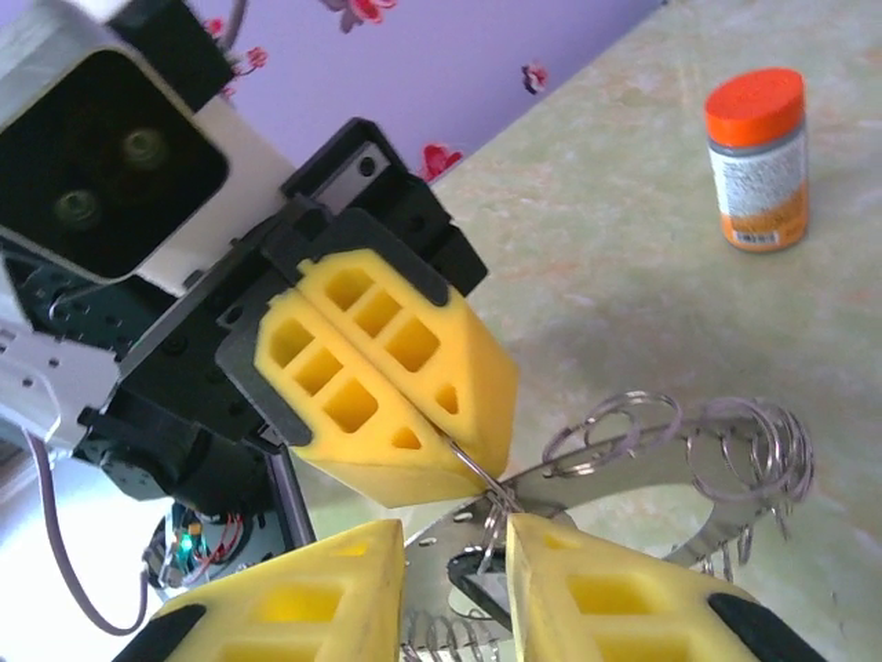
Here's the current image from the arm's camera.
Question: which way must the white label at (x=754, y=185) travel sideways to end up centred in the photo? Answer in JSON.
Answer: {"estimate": "left"}

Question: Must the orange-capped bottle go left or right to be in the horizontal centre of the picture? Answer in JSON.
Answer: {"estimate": "left"}

